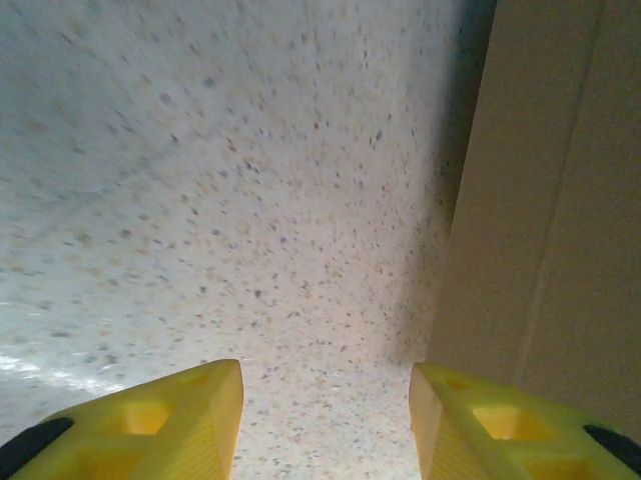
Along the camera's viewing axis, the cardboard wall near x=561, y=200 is 16.2 cm out.
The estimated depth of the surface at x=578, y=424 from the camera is 6.2 cm.
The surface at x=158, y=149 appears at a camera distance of 14.9 cm.
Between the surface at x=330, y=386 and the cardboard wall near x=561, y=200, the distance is 16.0 cm.
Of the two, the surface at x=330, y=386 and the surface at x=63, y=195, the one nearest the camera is the surface at x=63, y=195.
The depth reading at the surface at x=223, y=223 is 17.2 cm.
